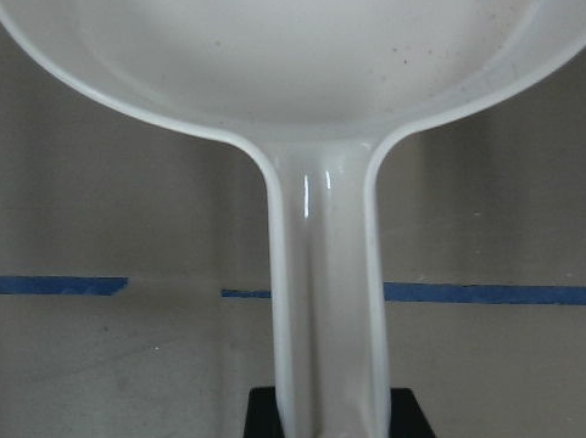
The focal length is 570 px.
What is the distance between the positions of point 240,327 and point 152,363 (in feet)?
0.175

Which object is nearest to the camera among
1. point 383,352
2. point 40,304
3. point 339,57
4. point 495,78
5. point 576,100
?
point 383,352

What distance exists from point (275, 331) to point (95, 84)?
9.3 cm

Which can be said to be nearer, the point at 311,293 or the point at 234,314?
the point at 311,293

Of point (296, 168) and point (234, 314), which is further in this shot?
point (234, 314)

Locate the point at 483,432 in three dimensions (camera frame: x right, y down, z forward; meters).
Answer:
(0.104, 0.117, 0.312)

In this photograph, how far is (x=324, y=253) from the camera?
0.505 feet

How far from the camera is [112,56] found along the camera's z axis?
211 millimetres

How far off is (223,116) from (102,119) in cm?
11.5

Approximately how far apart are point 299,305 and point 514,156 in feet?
0.630

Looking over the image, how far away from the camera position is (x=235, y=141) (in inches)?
6.22

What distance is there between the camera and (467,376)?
1.013ft

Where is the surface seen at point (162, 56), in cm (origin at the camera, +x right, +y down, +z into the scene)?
(-5.0, -6.2, 21.6)

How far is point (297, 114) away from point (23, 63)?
0.566ft

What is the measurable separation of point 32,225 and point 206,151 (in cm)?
10.5

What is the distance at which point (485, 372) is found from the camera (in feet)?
1.010

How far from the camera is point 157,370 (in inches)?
12.40

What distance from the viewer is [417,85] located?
215 millimetres

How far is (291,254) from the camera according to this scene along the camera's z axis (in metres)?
0.153

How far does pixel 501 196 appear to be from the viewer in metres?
0.298

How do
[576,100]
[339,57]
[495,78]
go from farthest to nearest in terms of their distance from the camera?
[576,100]
[339,57]
[495,78]

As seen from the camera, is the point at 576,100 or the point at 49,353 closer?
the point at 576,100

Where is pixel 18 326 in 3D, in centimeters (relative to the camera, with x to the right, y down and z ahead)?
(-15.3, 6.0, 31.5)
